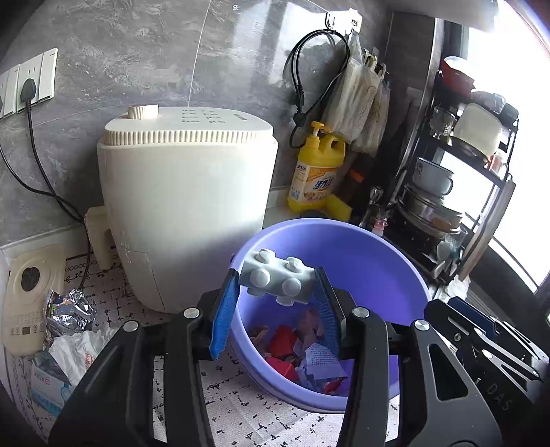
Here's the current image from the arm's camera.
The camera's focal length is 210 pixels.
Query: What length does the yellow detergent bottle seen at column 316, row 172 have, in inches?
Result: 8.7 inches
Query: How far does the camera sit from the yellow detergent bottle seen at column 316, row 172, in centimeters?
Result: 50.6 centimeters
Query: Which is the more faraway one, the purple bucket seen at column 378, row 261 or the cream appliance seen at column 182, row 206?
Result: the purple bucket
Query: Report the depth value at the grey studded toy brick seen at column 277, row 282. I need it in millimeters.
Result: 110 millimeters
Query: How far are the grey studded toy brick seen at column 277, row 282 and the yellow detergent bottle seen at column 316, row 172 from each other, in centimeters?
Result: 43.6 centimeters
